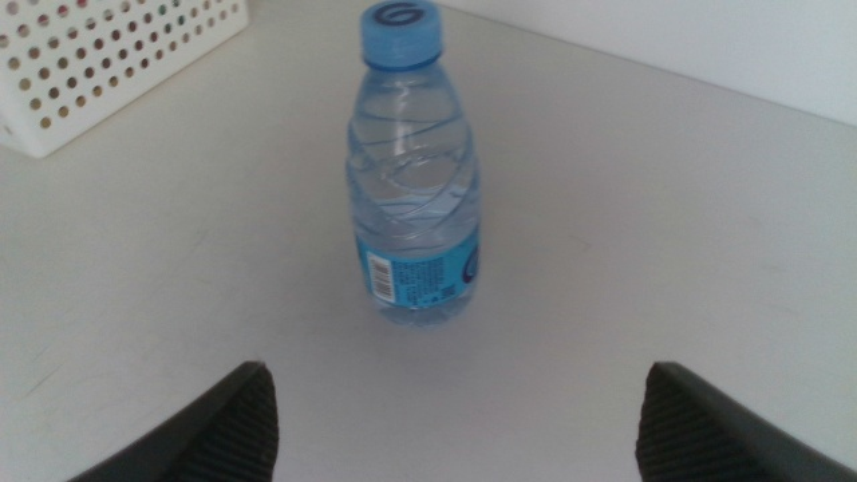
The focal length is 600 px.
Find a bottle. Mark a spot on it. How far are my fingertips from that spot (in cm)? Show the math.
Where the fingertips would meet: pixel (457, 407), depth: about 11.9 cm
Bottle: pixel (411, 166), depth: about 26.0 cm
Forward = object depth - fingertip depth = 26.0 - 11.9 = 14.1 cm
Right of the fingertips: about -1.1 cm
Down from the fingertips: about -6.5 cm
Total distance = sqrt(forward^2 + right^2 + down^2) = sqrt(14.1^2 + (-1.1)^2 + (-6.5)^2) = 15.6 cm
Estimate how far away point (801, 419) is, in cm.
28.2
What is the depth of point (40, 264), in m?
0.390
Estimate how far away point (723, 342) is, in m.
0.315
